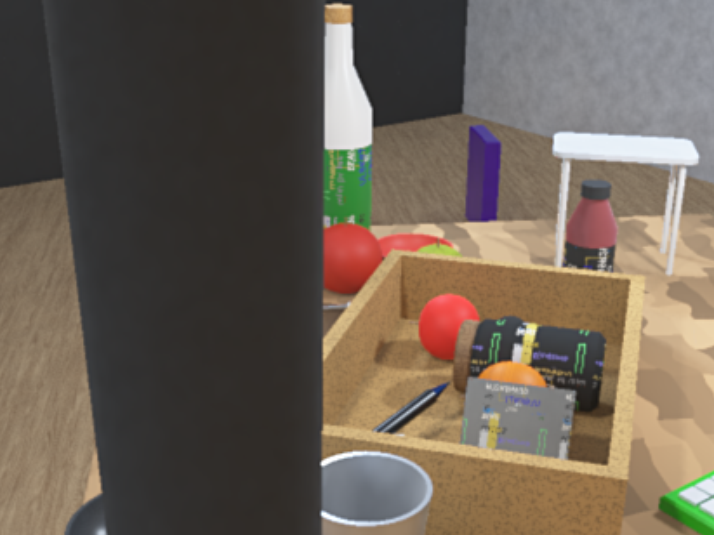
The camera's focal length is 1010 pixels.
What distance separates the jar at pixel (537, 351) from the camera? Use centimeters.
85.5 cm
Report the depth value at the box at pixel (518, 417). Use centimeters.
75.9 cm
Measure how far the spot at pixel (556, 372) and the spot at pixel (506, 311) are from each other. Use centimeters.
18.9 cm
